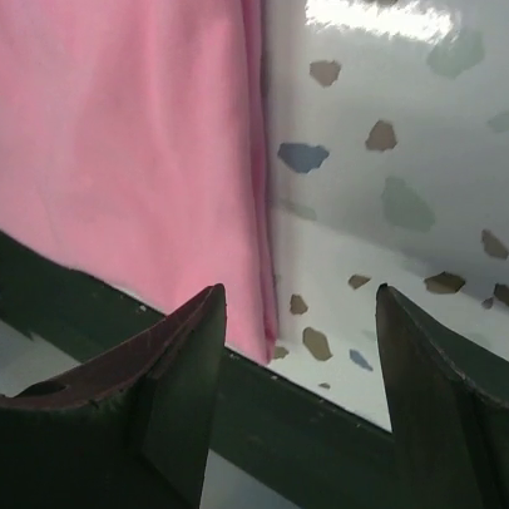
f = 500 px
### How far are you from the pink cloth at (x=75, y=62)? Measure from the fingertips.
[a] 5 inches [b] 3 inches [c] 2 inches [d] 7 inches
[a] 5 inches

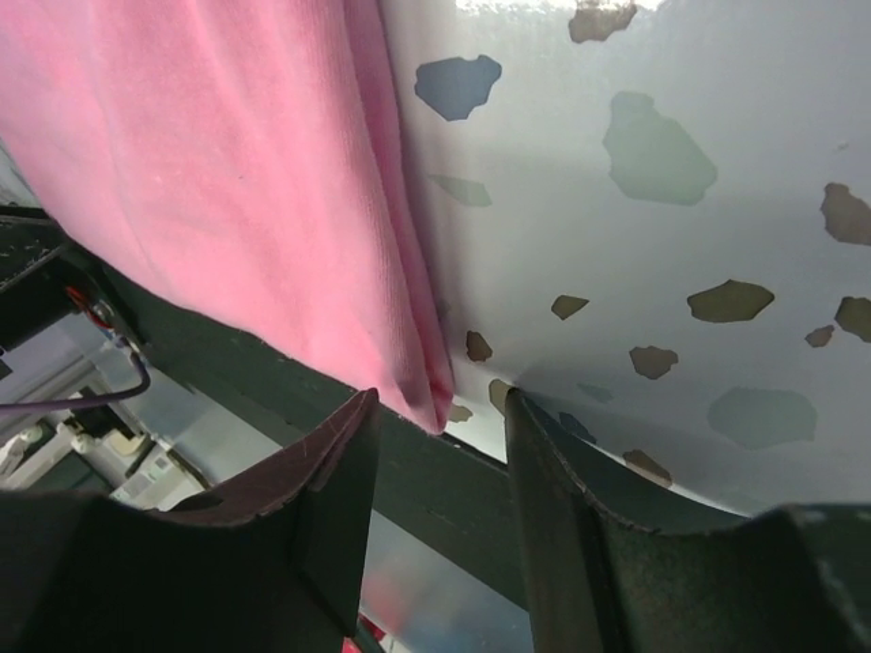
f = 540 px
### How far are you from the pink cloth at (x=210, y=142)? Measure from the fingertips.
3 inches

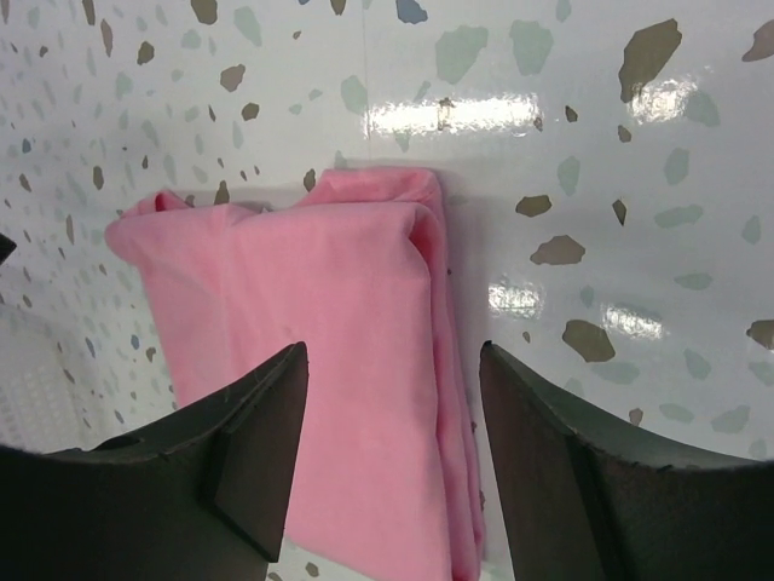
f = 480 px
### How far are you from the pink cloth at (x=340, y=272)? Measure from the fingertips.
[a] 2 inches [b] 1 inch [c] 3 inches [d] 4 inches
[c] 3 inches

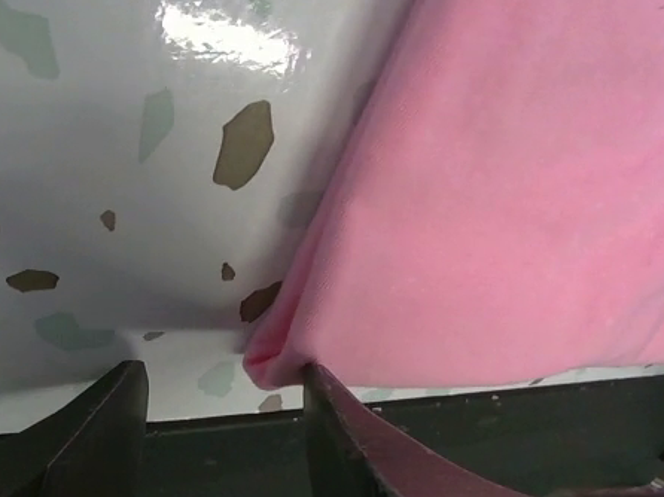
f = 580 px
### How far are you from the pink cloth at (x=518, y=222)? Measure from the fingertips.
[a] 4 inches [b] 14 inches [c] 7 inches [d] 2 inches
[a] 4 inches

